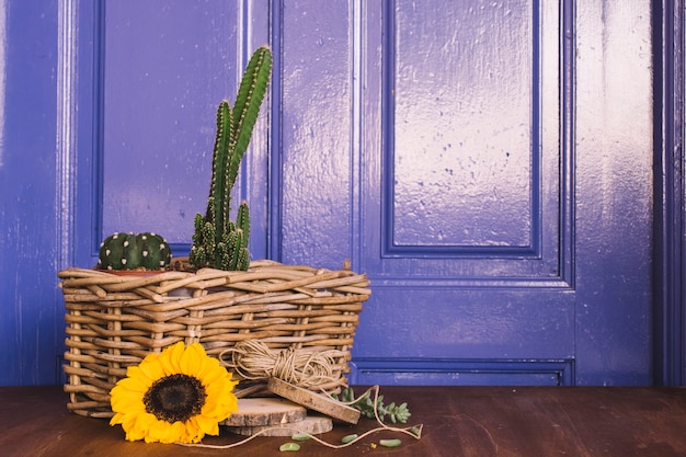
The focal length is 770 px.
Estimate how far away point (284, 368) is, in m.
1.065
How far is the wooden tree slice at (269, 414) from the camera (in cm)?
101.2
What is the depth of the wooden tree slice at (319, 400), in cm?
102.5
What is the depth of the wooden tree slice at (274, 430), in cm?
103.0
